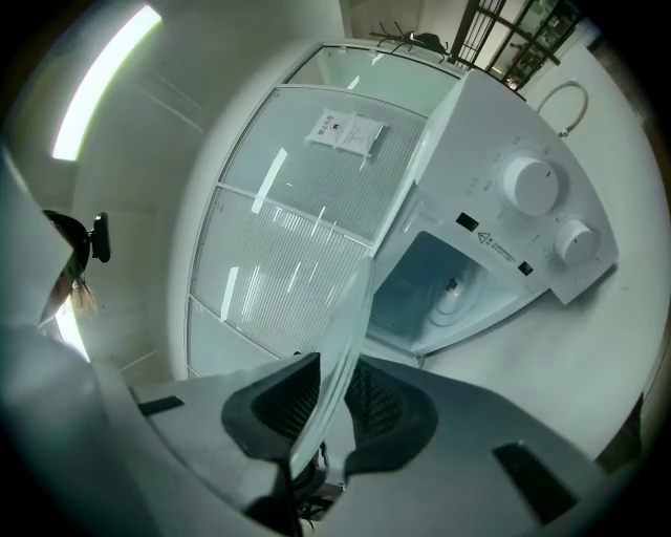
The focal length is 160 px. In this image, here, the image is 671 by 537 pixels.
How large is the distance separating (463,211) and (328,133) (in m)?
1.198

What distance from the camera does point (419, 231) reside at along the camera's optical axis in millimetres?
157

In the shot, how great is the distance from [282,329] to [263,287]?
13.27 inches

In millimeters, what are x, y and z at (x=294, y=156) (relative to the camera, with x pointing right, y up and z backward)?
(-292, 825, -941)

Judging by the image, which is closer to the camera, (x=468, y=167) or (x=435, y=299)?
(x=468, y=167)

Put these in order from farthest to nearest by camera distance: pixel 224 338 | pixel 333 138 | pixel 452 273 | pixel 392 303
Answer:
pixel 224 338, pixel 333 138, pixel 392 303, pixel 452 273

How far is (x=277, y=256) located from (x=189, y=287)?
106.4 centimetres

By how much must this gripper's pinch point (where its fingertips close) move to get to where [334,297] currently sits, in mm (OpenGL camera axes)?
(2, -95, -902)

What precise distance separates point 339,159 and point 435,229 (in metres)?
1.030

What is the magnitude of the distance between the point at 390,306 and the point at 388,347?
5.61 inches

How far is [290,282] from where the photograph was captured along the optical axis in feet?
3.436

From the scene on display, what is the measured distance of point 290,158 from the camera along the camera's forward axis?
0.947m

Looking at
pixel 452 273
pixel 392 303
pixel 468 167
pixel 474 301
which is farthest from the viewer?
pixel 392 303

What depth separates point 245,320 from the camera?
114.6 cm

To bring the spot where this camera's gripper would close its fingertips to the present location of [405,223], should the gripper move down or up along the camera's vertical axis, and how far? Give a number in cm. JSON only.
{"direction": "up", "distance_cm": 10.7}

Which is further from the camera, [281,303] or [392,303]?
[281,303]

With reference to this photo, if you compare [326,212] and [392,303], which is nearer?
[392,303]

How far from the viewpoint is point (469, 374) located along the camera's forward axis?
206 mm

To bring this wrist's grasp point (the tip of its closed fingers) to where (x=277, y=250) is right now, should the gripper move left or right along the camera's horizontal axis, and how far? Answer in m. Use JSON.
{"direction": "left", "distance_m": 0.393}

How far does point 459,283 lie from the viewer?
0.299m

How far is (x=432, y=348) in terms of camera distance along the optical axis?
30.1cm

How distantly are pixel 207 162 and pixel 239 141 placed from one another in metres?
0.409

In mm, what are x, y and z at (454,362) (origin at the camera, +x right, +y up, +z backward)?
(244, -181, -255)

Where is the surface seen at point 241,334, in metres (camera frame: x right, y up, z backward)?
(-0.791, -0.502, -1.171)

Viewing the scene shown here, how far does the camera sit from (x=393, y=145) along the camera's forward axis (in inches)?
32.56

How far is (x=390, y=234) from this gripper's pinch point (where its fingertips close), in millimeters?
139

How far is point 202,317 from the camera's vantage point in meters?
1.237
